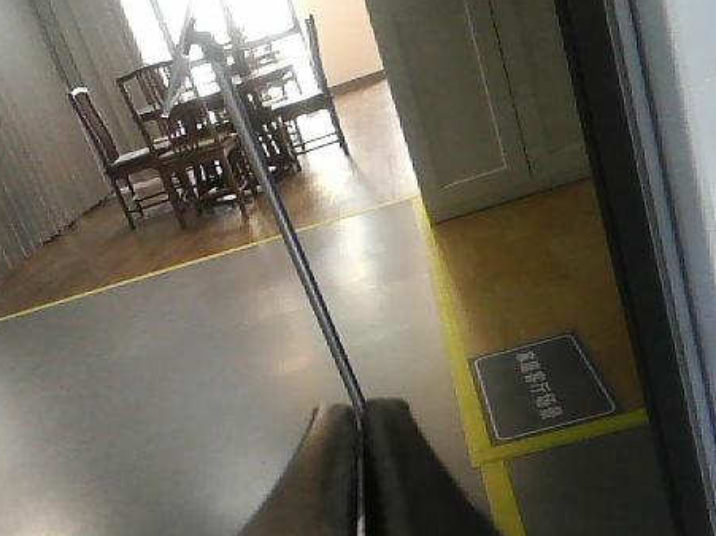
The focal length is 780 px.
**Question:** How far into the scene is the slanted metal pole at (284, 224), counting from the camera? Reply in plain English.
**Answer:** Its depth is about 4ft.

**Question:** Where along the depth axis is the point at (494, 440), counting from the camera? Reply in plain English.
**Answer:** 6ft from the camera.

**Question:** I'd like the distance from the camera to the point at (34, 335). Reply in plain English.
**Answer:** Roughly 13ft.

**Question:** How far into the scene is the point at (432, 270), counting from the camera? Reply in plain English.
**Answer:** Its depth is about 10ft.

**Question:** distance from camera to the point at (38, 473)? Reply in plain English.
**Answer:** 8ft.

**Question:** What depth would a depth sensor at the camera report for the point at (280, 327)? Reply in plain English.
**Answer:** Somewhere near 10ft.

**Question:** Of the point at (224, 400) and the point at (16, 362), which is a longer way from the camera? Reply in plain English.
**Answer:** That would be the point at (16, 362).

